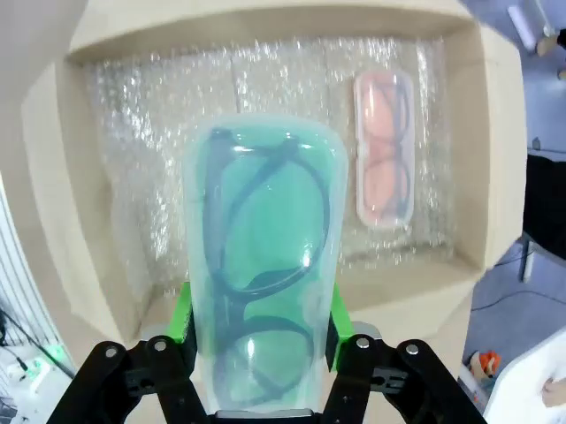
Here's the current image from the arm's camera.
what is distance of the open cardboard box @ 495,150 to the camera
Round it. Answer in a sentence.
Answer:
Along the camera's viewing axis, the open cardboard box @ 495,150 is 25 cm out.
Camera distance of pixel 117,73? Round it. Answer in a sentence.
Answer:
The estimated depth of pixel 117,73 from the camera is 24 cm.
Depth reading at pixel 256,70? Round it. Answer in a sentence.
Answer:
Pixel 256,70 appears at a camera distance of 29 cm.
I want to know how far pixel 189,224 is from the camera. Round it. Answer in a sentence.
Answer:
From where the picture was taken, pixel 189,224 is about 11 cm away.
